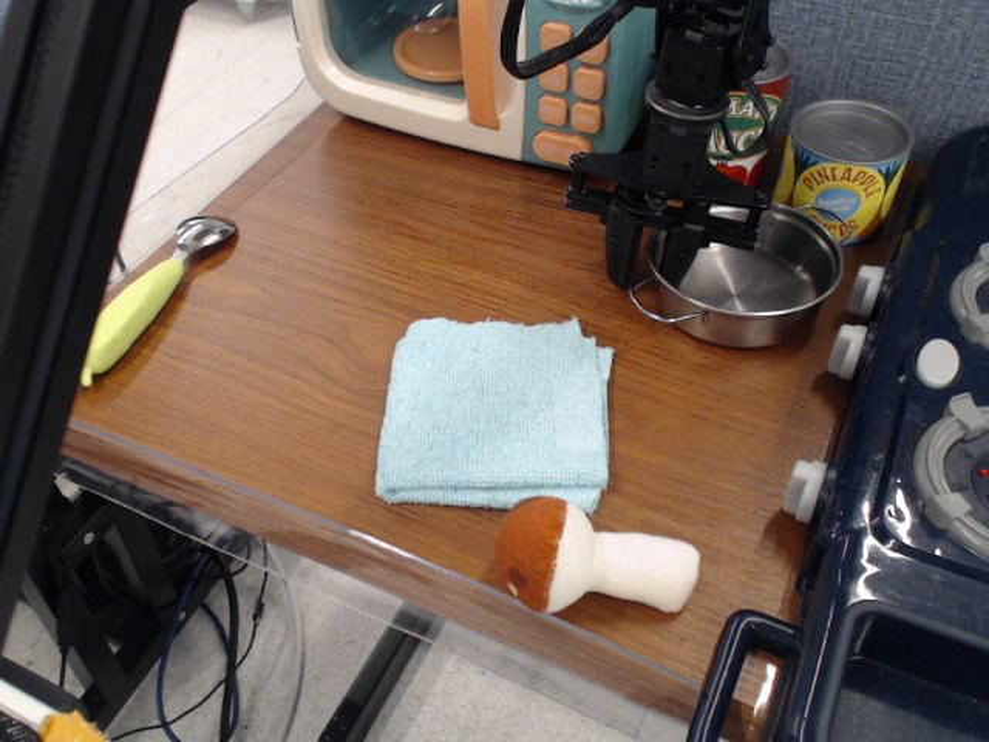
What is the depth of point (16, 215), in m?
0.160
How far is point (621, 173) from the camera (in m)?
0.477
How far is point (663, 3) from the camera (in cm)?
35.0
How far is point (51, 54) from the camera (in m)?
0.156
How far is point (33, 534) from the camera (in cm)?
18.5
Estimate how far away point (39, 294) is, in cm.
16.6
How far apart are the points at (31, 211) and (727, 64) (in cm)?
34.6
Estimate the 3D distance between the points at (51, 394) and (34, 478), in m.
0.017
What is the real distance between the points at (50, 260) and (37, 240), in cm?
0.5
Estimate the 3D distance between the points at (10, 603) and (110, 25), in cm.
11.3
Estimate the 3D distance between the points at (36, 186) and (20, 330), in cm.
2.6
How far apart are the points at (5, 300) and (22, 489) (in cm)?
3.9
